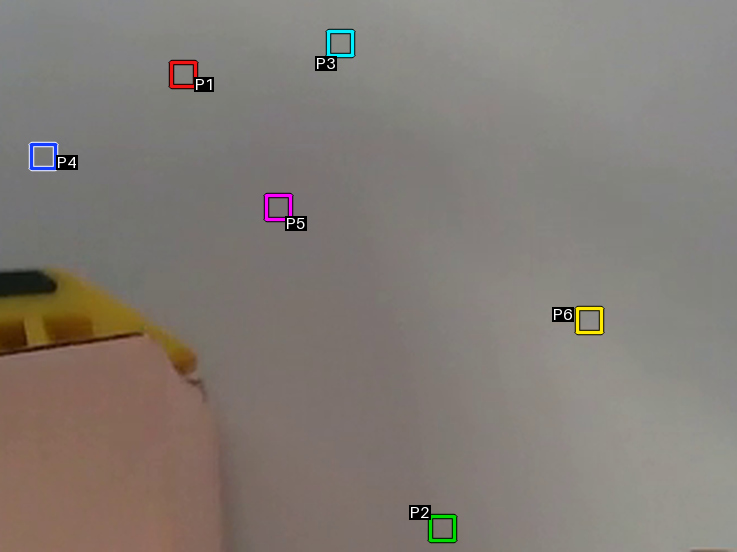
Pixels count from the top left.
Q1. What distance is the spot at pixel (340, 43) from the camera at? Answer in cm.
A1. 26.1 cm

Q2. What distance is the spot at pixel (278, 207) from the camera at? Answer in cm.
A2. 25.3 cm

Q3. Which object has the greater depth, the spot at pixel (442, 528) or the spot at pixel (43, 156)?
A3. the spot at pixel (43, 156)

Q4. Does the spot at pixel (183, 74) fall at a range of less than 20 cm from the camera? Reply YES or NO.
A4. NO

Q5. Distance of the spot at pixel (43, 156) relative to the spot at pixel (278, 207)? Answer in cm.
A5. 8.5 cm

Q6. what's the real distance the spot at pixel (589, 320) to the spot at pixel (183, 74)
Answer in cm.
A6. 14.5 cm

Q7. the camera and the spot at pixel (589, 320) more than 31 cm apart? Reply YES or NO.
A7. NO

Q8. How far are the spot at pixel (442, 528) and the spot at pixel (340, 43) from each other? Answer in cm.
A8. 14.3 cm

